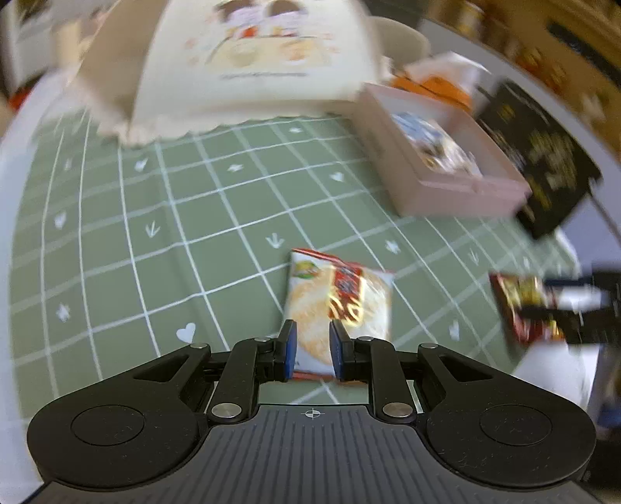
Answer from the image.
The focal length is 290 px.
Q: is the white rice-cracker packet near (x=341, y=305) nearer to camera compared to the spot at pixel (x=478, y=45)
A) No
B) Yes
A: B
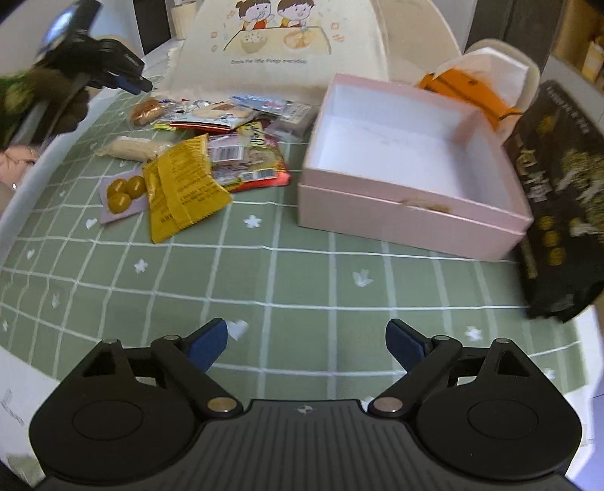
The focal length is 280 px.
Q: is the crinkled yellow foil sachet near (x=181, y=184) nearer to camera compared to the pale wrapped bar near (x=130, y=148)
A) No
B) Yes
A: B
